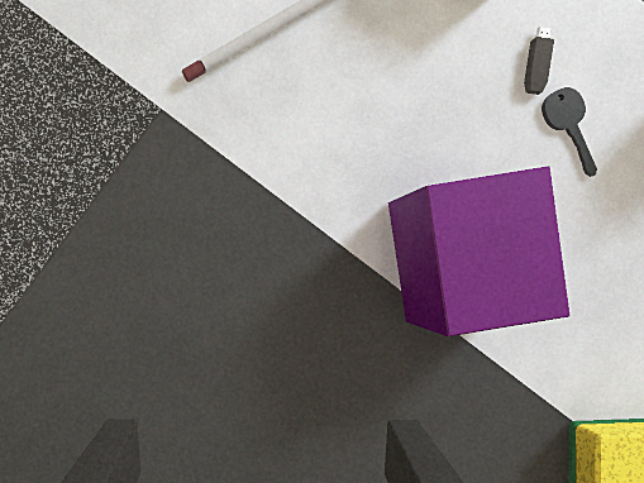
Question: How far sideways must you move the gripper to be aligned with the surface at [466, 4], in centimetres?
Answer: Probably 12.4 cm right.

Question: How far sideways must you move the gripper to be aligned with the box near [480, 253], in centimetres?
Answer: Probably 10.6 cm right.

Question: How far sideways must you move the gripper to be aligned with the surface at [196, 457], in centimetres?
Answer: Probably 4.1 cm left.

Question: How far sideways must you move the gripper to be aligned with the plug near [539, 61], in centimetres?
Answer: Probably 16.6 cm right.

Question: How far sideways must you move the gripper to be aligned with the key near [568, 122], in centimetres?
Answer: Probably 18.7 cm right.

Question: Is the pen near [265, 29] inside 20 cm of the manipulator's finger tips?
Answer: no

